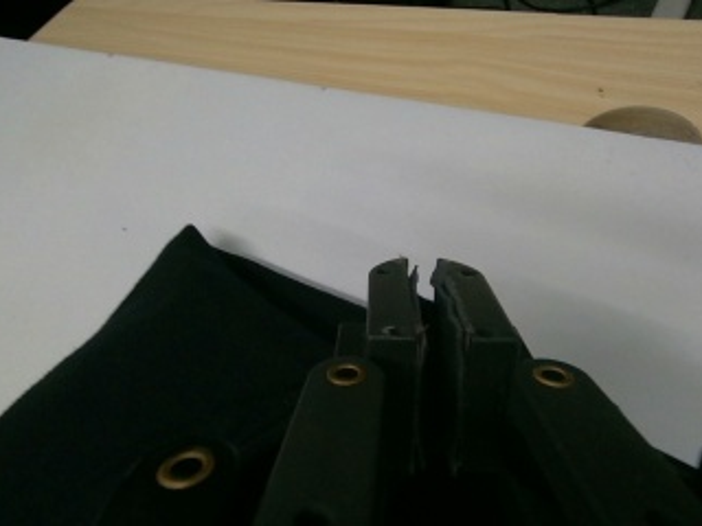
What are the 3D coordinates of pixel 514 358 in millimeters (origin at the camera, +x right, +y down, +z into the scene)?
(26, 15, 73)

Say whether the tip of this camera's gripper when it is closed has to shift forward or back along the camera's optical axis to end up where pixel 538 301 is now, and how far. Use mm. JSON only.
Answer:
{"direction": "forward", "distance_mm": 40}

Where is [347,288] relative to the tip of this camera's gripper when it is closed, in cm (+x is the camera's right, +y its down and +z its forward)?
(-1.6, 0.3, 6.9)

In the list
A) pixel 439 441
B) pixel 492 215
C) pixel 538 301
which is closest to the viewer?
pixel 439 441

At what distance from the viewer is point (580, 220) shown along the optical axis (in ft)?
0.53

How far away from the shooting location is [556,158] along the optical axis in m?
0.18

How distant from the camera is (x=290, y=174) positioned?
0.23m

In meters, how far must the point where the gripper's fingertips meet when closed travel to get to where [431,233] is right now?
0.07

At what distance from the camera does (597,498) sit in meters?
0.05

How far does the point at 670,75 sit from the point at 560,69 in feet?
0.16

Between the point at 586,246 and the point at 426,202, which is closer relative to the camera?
the point at 586,246

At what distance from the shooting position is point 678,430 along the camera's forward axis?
0.12m

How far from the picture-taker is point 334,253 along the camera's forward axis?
0.19 meters

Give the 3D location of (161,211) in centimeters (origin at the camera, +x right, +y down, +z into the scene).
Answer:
(-9.4, -2.6, 24.3)

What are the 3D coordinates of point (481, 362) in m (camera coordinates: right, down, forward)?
(0.021, 0.016, 0.074)

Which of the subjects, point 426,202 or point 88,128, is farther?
point 88,128

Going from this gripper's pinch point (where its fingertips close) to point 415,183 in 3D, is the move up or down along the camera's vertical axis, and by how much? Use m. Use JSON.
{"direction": "up", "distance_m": 0.040}

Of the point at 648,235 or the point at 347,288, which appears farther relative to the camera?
the point at 347,288

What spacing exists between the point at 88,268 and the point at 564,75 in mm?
251

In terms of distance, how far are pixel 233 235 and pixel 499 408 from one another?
0.16 meters

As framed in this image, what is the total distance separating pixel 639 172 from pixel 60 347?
0.809ft

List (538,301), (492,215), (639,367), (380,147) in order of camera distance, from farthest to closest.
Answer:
(380,147)
(492,215)
(538,301)
(639,367)

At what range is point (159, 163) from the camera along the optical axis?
0.869 ft

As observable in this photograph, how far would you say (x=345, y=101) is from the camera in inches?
9.37

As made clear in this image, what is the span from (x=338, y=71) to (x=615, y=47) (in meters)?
0.15

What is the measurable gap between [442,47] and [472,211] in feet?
0.45

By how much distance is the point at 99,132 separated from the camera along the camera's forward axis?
30.3 centimetres
